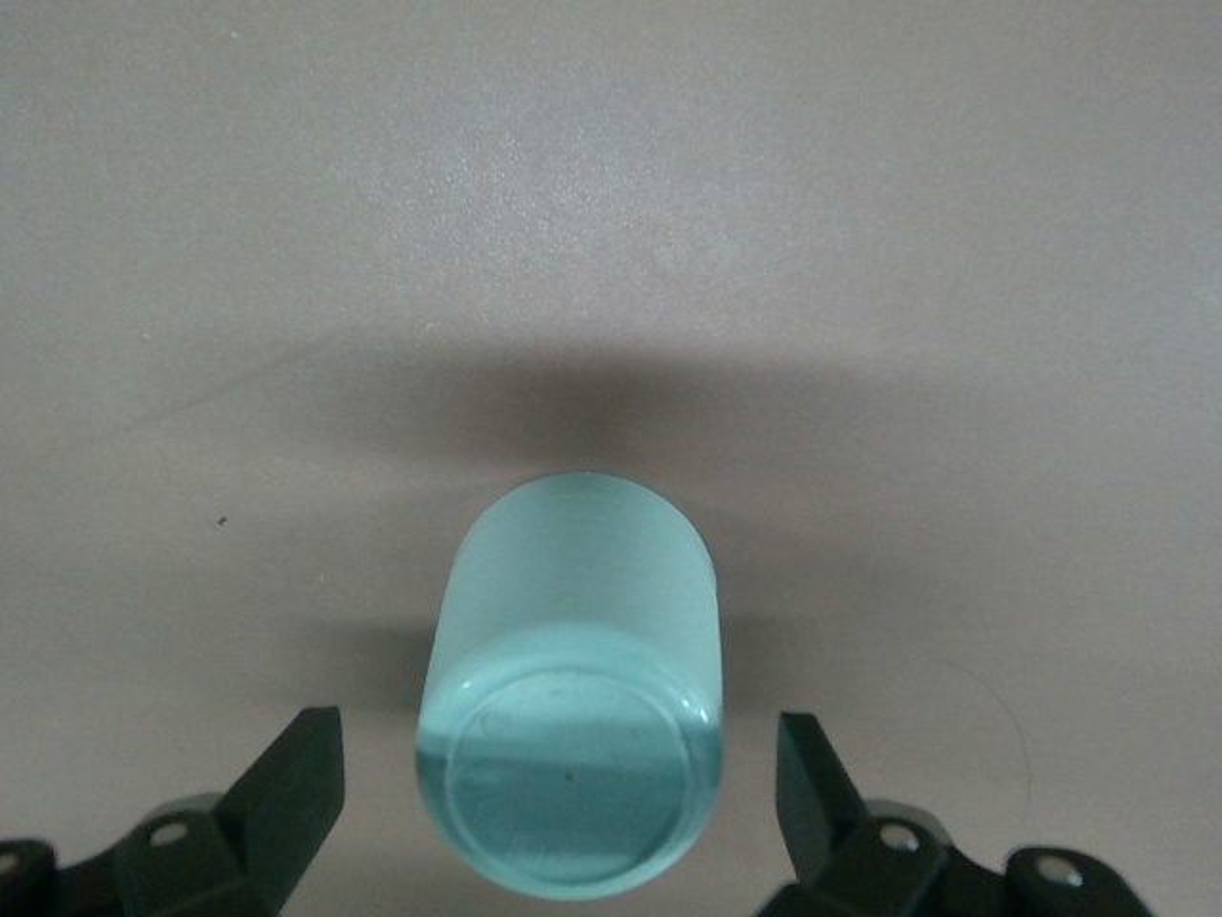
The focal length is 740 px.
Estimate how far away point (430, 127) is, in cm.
18.3
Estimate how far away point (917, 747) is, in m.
0.221
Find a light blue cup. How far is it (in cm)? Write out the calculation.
Location: (569, 734)
Opposite edges: (426, 685), (720, 685)
Size in pixels = 720 - 426 = 294 px
Real size ≈ 5.4 cm
Distance = focal length × real size / size in pixels = 740 × 5.4 / 294 = 13.6 cm
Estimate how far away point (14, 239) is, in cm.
18.6
